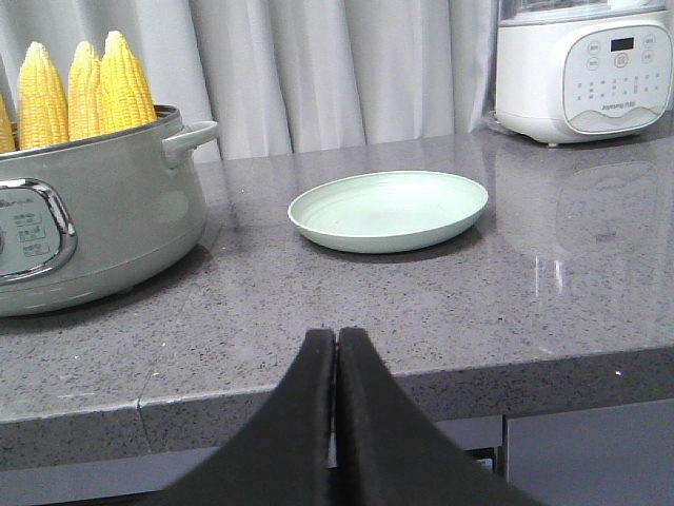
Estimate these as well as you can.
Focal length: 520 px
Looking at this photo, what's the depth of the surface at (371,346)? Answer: 4.1 inches.
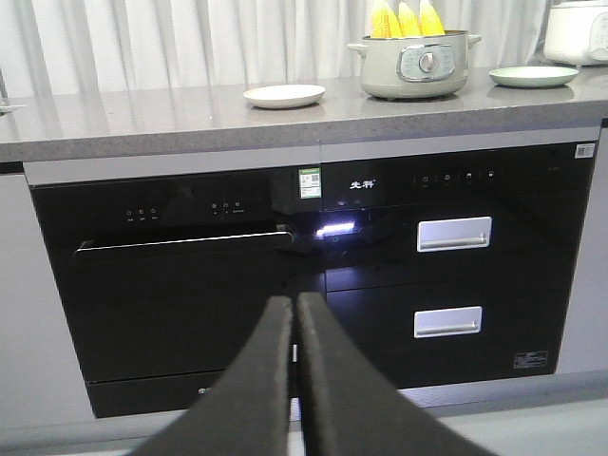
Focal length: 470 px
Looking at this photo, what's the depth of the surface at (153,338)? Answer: 43.2 inches.
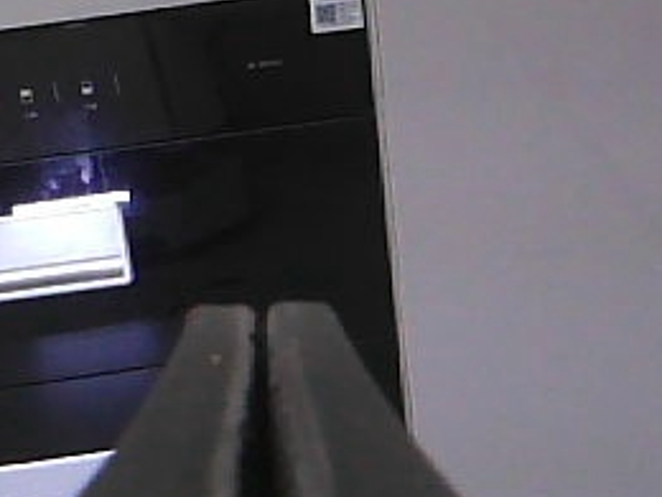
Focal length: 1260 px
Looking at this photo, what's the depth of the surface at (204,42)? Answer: 37.9 inches.
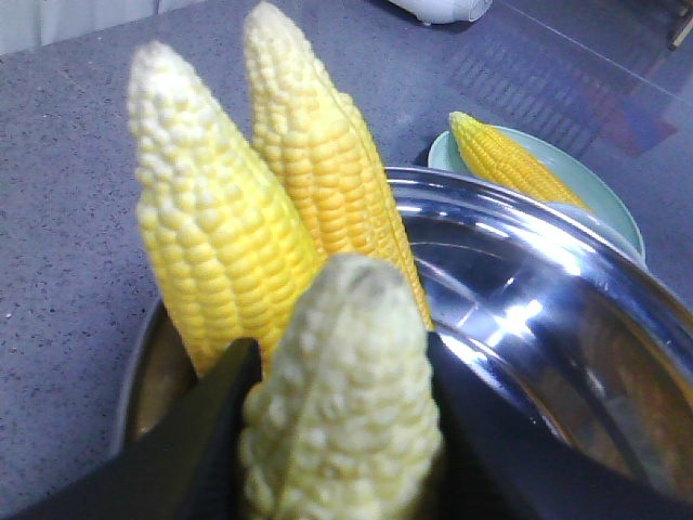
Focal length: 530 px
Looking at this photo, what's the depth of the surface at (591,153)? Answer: 25.0 inches.
